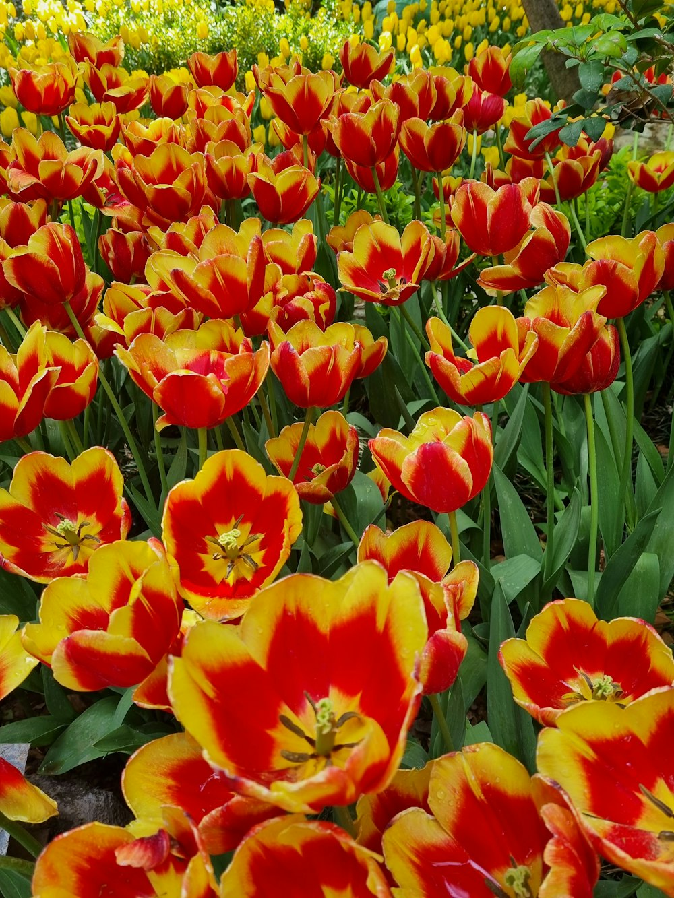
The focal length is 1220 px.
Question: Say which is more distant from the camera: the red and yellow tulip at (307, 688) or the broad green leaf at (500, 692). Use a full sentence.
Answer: Looking at the red and yellow tulip at (307, 688) and the broad green leaf at (500, 692), the one further back is the broad green leaf.

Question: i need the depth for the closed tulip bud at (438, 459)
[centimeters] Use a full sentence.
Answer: The depth of the closed tulip bud at (438, 459) is 61.4 cm.

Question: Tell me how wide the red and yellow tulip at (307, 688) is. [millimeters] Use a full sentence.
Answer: The estimated width of the red and yellow tulip at (307, 688) is 90 mm.

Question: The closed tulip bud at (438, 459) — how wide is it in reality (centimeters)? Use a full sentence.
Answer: The closed tulip bud at (438, 459) has a width of 6.0 cm.

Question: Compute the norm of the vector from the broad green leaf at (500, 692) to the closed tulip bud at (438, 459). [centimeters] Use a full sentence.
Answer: In the real scene, the broad green leaf at (500, 692) and the closed tulip bud at (438, 459) are separated by 13.9 cm, point to point.

